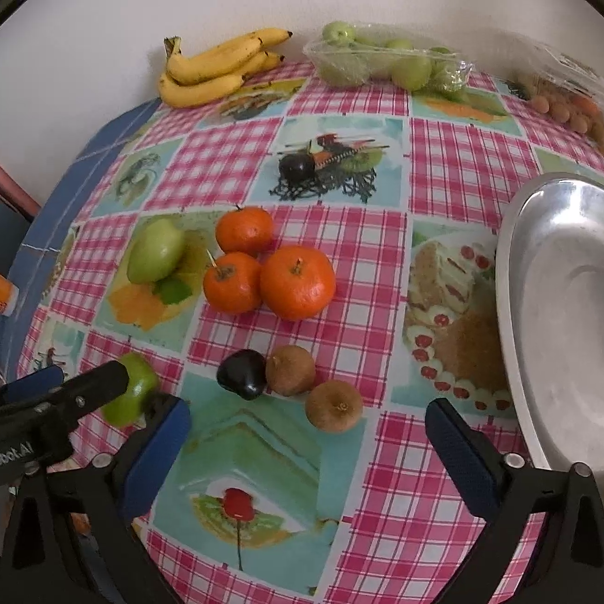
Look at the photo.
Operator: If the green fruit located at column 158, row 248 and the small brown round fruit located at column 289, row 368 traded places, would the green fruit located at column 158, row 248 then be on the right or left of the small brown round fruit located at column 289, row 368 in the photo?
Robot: Right
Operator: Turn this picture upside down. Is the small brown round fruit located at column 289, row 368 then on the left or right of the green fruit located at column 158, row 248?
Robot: Left
